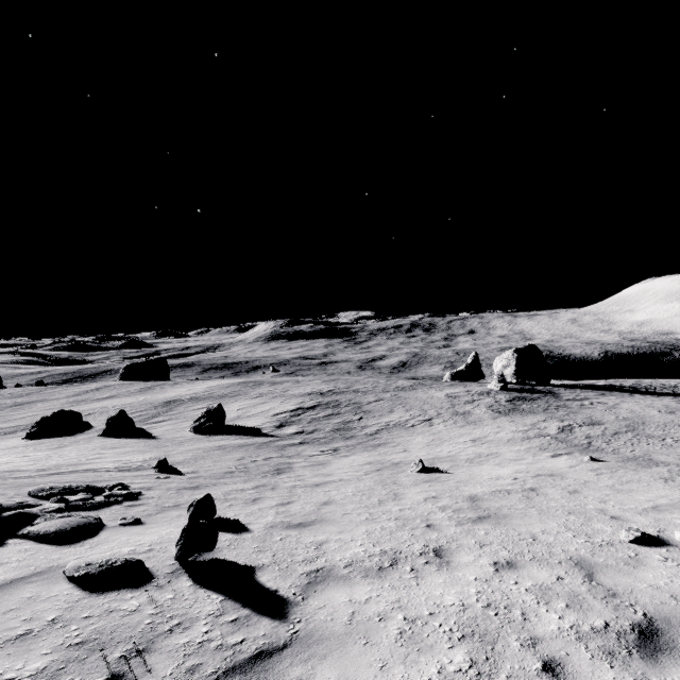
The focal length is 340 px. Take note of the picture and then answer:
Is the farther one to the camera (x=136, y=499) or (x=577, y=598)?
(x=136, y=499)

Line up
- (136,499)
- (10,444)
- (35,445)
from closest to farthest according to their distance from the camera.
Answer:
1. (136,499)
2. (35,445)
3. (10,444)

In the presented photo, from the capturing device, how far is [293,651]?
3580 millimetres

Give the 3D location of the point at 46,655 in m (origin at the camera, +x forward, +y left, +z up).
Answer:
(3.42, 2.96, -3.17)

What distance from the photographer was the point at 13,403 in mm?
62938

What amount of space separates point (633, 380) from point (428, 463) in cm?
6455

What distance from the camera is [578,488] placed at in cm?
1006

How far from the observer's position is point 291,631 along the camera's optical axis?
392 centimetres

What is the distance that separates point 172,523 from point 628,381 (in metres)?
70.4

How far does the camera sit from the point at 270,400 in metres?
41.5

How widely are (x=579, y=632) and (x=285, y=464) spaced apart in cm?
1354

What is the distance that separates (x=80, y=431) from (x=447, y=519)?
38951 mm

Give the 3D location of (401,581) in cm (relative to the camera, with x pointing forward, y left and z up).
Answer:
(501, -90, -356)

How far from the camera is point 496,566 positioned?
5.39 meters

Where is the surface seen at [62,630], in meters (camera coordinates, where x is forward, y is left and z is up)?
(3.79, 3.10, -3.24)

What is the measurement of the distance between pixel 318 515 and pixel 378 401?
2882 cm

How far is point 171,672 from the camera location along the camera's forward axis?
3279mm

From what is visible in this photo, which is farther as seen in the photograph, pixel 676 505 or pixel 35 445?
pixel 35 445

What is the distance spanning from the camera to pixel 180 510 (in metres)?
8.93

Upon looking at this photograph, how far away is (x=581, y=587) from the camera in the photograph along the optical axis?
4695mm

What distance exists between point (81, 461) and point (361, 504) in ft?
51.6

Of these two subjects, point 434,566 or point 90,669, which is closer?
point 90,669

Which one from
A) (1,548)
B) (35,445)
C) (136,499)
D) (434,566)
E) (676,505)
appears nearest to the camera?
(434,566)
